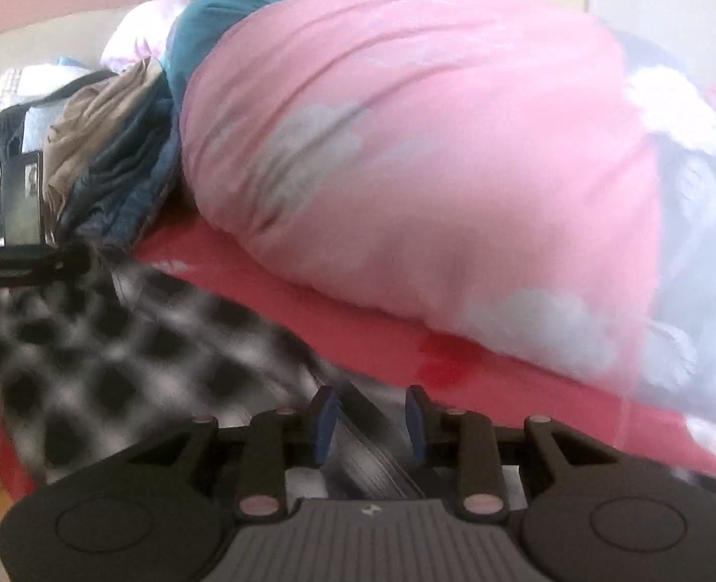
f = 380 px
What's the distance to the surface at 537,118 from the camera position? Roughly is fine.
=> 0.21 m
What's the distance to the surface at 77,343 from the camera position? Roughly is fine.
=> 0.25 m
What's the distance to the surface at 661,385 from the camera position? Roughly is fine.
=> 0.20 m
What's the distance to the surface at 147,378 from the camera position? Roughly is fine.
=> 0.24 m
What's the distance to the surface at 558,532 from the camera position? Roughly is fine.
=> 0.05 m
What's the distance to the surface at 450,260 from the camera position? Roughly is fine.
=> 0.24 m
